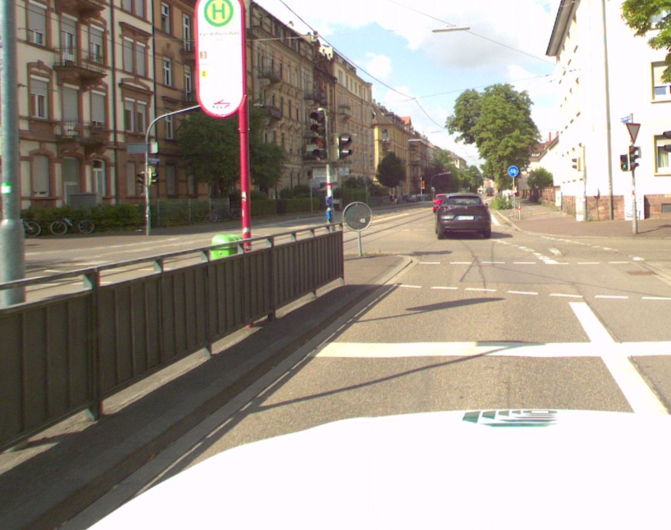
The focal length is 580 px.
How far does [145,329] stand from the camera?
4959 mm

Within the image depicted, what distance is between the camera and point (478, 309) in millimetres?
7593

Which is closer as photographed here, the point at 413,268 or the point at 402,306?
the point at 402,306

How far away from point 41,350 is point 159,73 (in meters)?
41.1

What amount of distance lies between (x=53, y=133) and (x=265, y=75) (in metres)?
27.3

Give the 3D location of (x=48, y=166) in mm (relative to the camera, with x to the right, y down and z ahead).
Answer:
(-13435, -5087, 33565)

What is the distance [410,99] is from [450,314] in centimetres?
1992

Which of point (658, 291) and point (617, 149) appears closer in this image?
point (658, 291)

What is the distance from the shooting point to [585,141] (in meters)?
23.0

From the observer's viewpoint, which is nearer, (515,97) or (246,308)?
(246,308)

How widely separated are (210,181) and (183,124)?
4.79 metres

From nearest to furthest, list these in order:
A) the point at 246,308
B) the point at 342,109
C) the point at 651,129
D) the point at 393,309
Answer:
the point at 246,308
the point at 393,309
the point at 651,129
the point at 342,109

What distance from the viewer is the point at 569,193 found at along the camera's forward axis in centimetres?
2990

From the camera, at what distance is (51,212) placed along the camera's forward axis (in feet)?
101

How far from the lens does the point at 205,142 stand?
38657 mm

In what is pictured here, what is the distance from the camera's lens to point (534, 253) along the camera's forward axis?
13819 millimetres

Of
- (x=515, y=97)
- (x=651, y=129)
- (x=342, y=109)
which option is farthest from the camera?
(x=342, y=109)

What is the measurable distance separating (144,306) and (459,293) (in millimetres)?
5191

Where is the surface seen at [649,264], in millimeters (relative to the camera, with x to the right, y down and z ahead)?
(6458, 88, 10936)

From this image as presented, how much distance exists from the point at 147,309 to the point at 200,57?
9.97ft

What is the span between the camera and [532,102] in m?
60.1

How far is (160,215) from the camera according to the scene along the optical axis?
3507cm

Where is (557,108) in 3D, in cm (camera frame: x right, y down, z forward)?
(1390, -964, 3392)
